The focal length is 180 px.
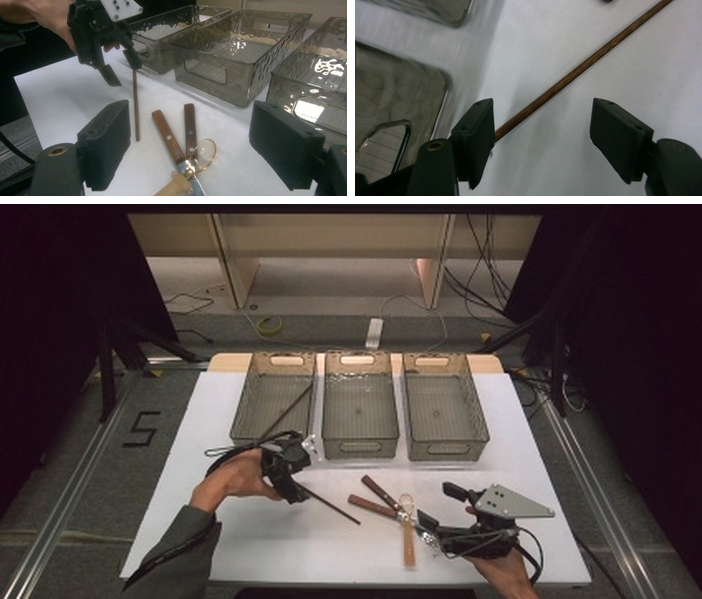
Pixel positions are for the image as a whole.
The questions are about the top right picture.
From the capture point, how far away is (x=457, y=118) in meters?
0.138

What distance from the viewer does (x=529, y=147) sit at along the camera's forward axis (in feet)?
0.447

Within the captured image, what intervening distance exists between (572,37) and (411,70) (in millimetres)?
107

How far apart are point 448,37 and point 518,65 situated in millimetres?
59

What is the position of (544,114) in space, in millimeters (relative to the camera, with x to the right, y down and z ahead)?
(12, 13, 135)

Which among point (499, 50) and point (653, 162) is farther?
point (499, 50)

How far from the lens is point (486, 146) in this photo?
0.087 meters

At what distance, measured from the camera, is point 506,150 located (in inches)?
5.40

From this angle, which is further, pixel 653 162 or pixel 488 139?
pixel 488 139

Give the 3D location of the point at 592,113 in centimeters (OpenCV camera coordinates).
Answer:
(3.6, 0.9, 9.9)

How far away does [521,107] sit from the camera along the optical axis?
0.136 metres

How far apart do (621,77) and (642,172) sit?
79 mm

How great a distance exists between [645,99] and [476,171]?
0.415 ft

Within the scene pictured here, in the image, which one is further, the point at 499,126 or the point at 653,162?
the point at 499,126

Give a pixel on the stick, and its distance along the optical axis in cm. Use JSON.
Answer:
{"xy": [572, 73], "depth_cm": 13.3}

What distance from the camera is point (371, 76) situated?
69mm

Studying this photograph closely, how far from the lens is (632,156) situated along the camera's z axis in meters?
0.070

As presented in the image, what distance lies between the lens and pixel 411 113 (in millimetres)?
100
